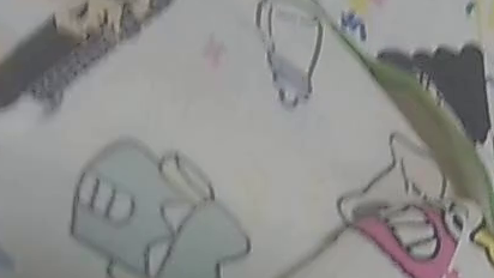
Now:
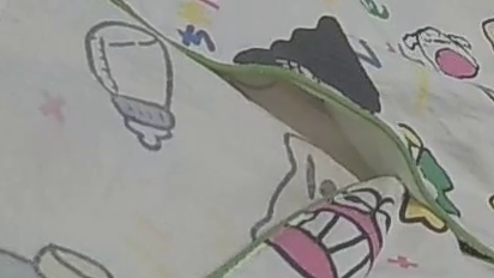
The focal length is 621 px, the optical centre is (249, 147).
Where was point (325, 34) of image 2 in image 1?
[465, 59]
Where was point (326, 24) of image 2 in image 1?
[470, 51]
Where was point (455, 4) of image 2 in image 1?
out of view
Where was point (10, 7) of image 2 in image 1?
out of view
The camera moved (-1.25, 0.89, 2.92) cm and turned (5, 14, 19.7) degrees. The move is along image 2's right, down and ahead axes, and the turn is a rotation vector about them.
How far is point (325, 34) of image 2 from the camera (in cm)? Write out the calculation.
Same point in image 1: (465, 59)
Lens distortion: too large to triangulate
Depth by eye: about 20.3 cm
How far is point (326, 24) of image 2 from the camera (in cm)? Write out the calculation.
Same point in image 1: (470, 51)
Lens distortion: too large to triangulate
Depth by eye: about 20.6 cm
